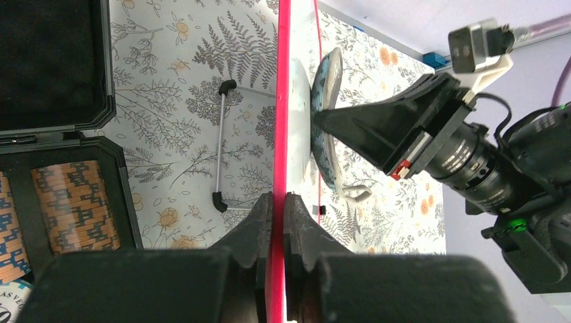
**Question:** How far away does pixel (440, 58) sit from the point where this was shot?
Options: 120.7 cm | 189.1 cm | 77.1 cm
**Answer:** 77.1 cm

**Question:** From the camera, how far is pixel (452, 87)?
Options: 24.4 cm | 136.8 cm | 77.0 cm | 43.4 cm
**Answer:** 24.4 cm

**Question:** I'd like to know the distance between pixel (446, 144) and pixel (523, 75).
Options: 125.4 cm | 62.7 cm
**Answer:** 62.7 cm

**Question:** Give me the direct distance from pixel (452, 87) to pixel (52, 221).
Options: 7.9 cm | 3.9 cm | 15.9 cm | 32.0 cm
**Answer:** 32.0 cm

**Question:** Need to know if pixel (328, 105) is further from the camera than pixel (106, 170).
Options: Yes | No
**Answer:** Yes

**Question:** i need the depth for pixel (52, 221)
Options: 19.0 cm | 10.4 cm
**Answer:** 19.0 cm

**Question:** Find the distance between pixel (328, 105) and pixel (106, 170).
Options: 19.6 cm | 10.3 cm
**Answer:** 19.6 cm

**Question:** Please identify which of pixel (523, 75) and pixel (446, 144) is nearest the camera.
Options: pixel (446, 144) | pixel (523, 75)
**Answer:** pixel (446, 144)

